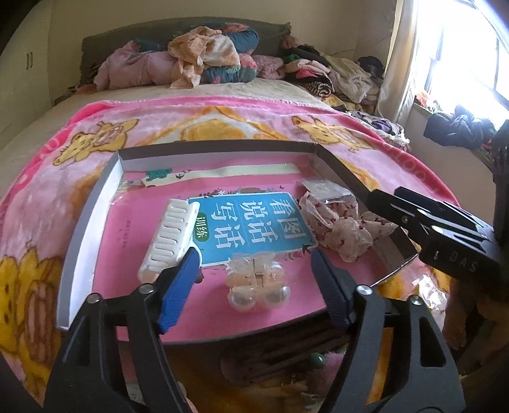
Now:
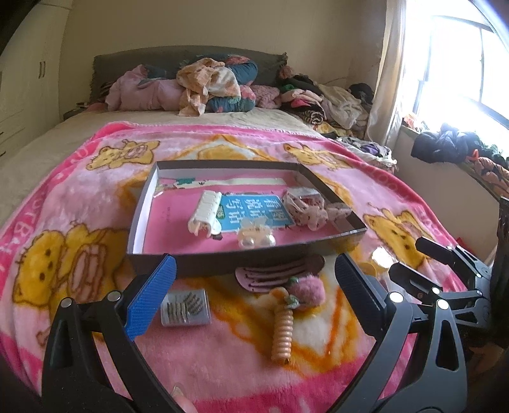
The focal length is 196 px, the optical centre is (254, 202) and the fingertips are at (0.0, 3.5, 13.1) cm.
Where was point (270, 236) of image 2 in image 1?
[282, 286]
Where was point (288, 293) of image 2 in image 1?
[308, 387]
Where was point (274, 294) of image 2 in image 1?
[285, 389]
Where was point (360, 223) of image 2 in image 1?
[408, 244]
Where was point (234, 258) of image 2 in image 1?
[218, 342]
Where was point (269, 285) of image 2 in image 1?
[277, 370]
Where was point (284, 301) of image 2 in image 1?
[301, 397]
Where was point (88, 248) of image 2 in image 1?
[37, 287]
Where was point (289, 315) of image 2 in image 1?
out of view
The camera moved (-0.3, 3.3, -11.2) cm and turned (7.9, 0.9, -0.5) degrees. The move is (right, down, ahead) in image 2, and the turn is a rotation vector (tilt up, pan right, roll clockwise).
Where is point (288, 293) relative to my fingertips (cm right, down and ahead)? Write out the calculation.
In image 1: (308, 387)
Lens distortion: too large to triangulate
Depth by eye ≈ 17.1 cm
Right of the camera ≈ 3.3 cm
Down from the camera ≈ 8.7 cm
From the fingertips = (right, down, depth) − fingertips = (3.3, 8.7, 17.1) − (0.0, 3.5, 13.1) = (3.3, 5.2, 4.0) cm
Would closing now pinch that exact spot? no
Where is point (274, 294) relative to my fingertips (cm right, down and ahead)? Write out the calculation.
In image 1: (285, 389)
Lens distortion: too large to triangulate
Depth by eye ≈ 17.0 cm
Right of the camera ≈ 2.0 cm
Down from the camera ≈ 8.7 cm
From the fingertips = (right, down, depth) − fingertips = (2.0, 8.7, 17.0) − (0.0, 3.5, 13.1) = (2.0, 5.2, 3.9) cm
Would closing now pinch that exact spot? no
